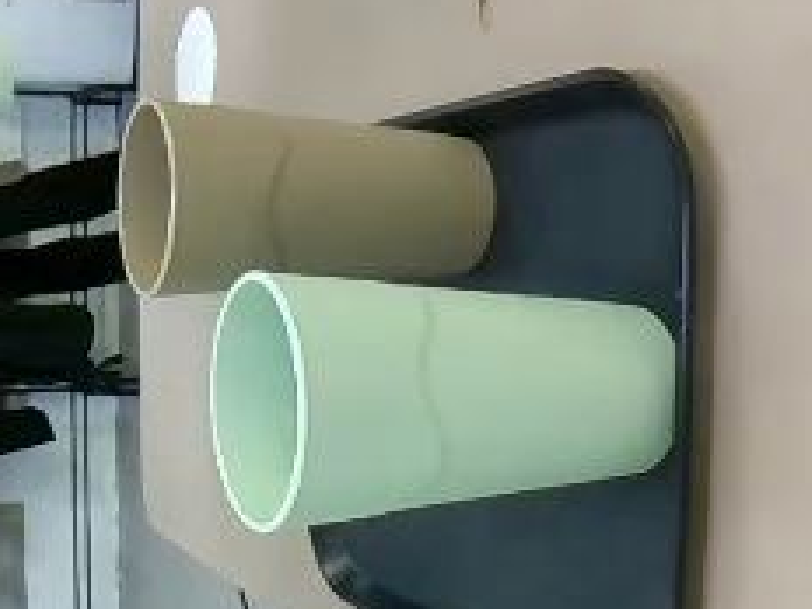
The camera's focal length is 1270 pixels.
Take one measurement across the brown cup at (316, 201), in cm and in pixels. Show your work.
Physical size: about 17.5 cm
Endpoints: (117, 201), (498, 201)
Apparent size = 498 - 117 = 381 px
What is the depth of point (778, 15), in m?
0.392
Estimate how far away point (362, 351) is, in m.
0.395
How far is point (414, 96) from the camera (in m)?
0.636
